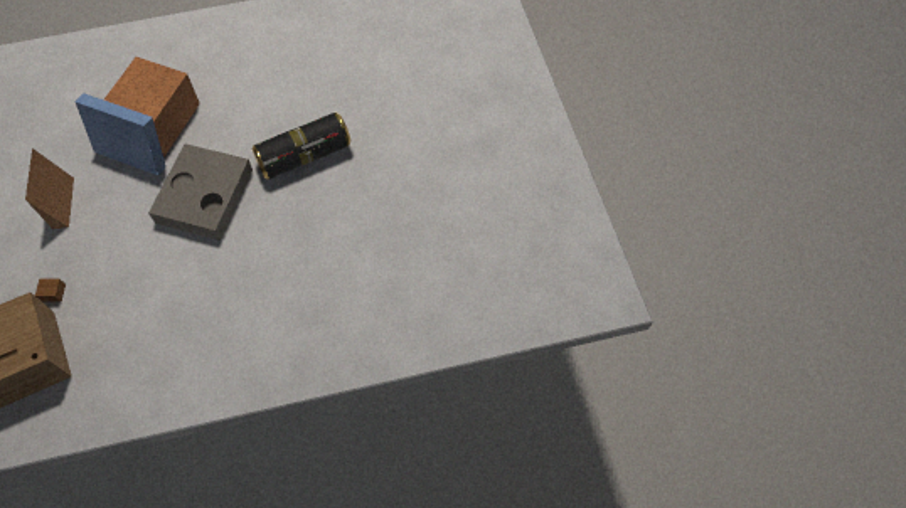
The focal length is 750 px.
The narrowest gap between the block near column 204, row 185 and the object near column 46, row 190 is 120 mm.
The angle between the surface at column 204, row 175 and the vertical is 90°.
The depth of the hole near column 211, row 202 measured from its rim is 18 mm.
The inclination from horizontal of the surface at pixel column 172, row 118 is 90°.
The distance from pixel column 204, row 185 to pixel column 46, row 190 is 211 mm.
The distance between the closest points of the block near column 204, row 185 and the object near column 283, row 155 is 9 mm.
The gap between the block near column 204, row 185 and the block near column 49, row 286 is 140 mm.
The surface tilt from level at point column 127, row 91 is 0°.
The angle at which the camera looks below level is 64°.
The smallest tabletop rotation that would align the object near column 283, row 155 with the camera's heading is 58°.
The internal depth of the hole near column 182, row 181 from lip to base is 7 mm.
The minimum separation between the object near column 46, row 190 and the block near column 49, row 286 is 84 mm.
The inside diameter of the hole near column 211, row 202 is 31 mm.
